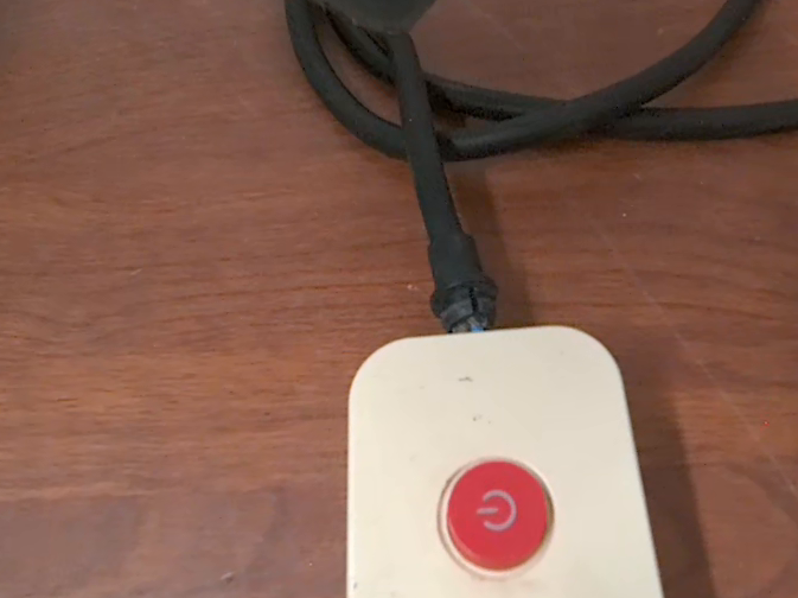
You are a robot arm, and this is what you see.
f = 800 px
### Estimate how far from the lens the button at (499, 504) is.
I'd estimate 11.7 centimeters.

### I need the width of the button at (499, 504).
1.6 centimeters, roughly.

